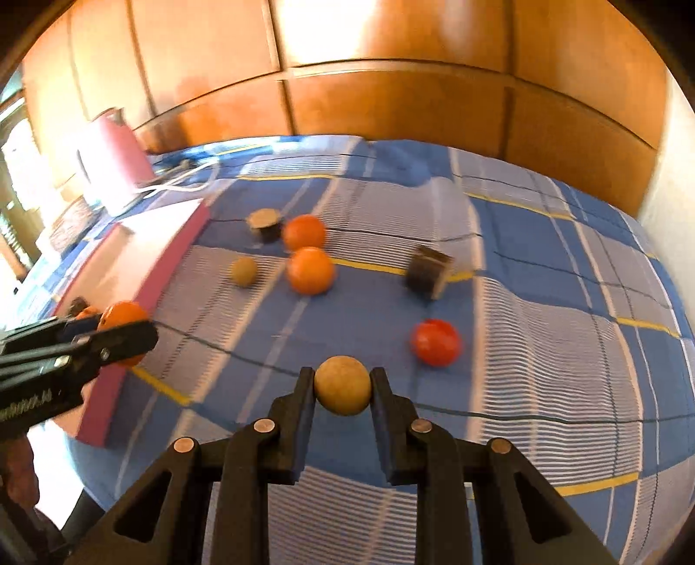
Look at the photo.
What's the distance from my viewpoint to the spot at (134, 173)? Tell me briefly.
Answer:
The range from the camera to the spot at (134, 173) is 0.386 m.
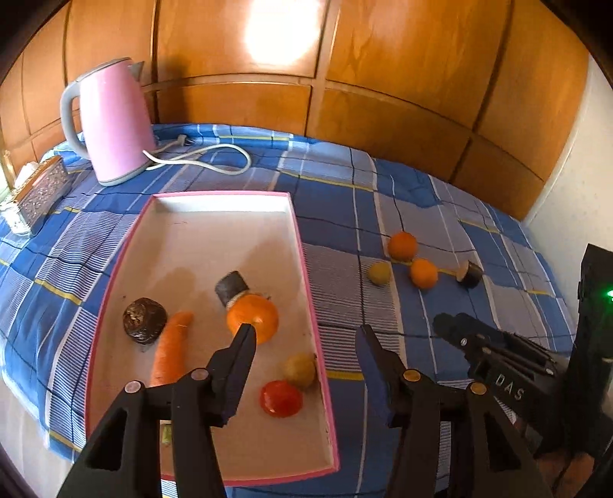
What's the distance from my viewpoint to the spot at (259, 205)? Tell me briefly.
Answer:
The range from the camera to the spot at (259, 205) is 0.294 m.
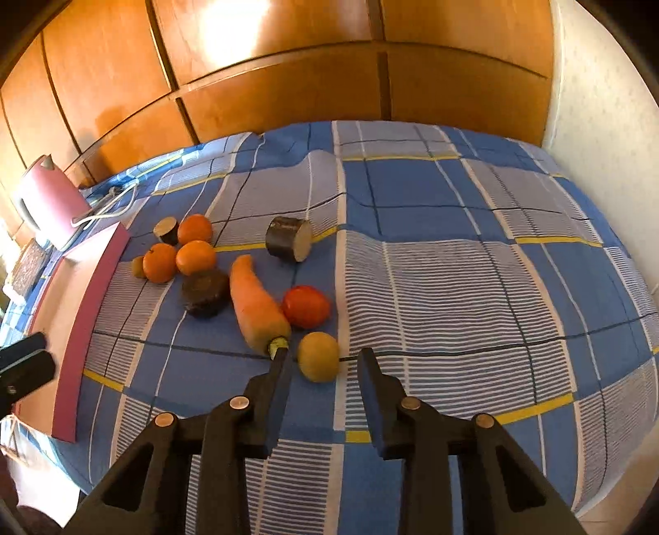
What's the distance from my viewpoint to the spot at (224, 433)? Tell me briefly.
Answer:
The range from the camera to the spot at (224, 433) is 0.061 m.
